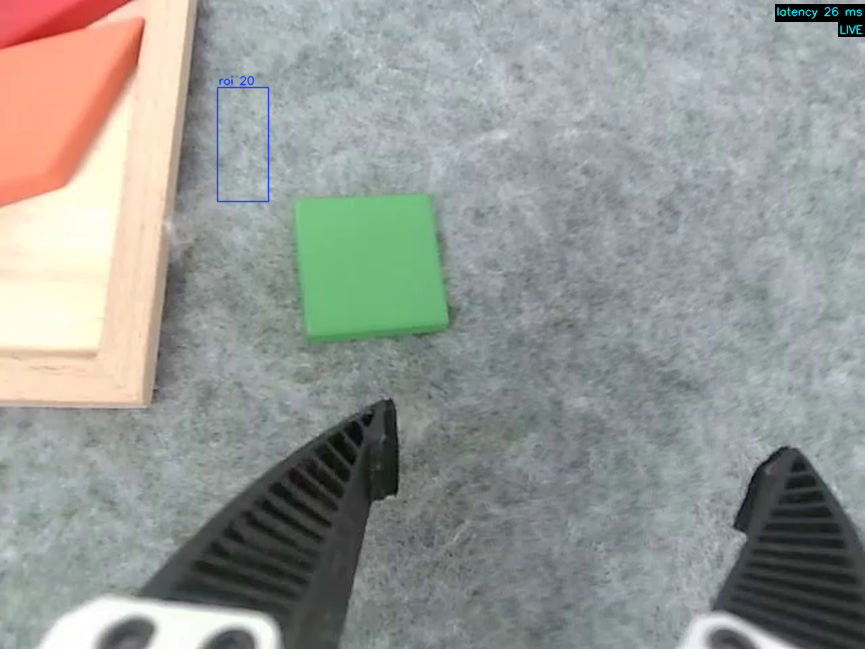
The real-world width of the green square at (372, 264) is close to 3.7 cm.
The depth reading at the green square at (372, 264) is 15.5 cm.
